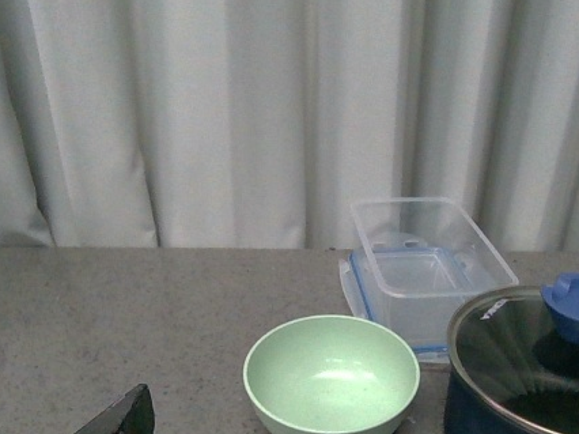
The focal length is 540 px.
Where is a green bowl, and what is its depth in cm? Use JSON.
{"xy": [332, 384], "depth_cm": 47.1}
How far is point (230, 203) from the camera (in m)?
0.680
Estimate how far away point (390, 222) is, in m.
0.684
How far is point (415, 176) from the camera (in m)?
0.691
